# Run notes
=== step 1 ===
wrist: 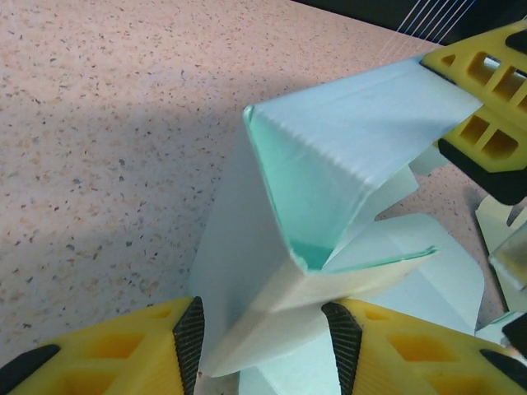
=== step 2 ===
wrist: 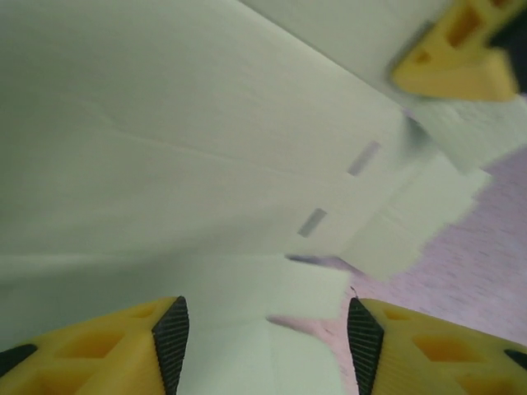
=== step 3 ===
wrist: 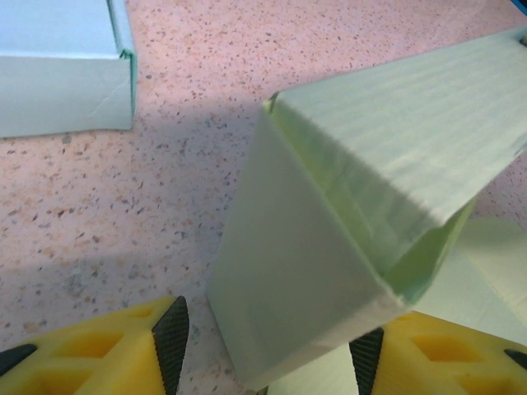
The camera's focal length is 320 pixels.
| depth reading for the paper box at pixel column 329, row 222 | 0.057 m |
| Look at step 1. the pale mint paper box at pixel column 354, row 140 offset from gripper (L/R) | 0.021 m to the right |
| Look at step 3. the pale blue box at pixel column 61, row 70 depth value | 0.127 m |
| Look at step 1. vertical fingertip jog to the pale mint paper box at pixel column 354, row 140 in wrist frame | 0.050 m up |
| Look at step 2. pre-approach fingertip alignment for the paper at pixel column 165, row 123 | 0.032 m to the left; 0.048 m up |
